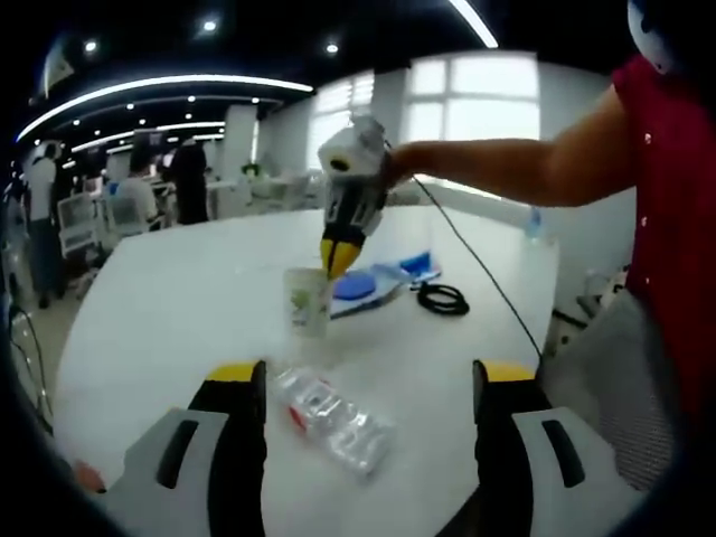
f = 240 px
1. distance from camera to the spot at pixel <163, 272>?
43.1cm
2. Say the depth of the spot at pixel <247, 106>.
425.5cm
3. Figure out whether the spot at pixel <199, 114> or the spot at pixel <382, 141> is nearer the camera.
the spot at pixel <382, 141>
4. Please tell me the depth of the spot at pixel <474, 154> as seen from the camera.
25.9cm
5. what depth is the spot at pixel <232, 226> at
84.4cm
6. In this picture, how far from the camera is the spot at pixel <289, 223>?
94.6cm
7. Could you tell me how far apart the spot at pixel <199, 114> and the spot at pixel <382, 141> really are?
655.9cm
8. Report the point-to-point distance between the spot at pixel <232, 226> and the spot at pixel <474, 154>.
90.1cm
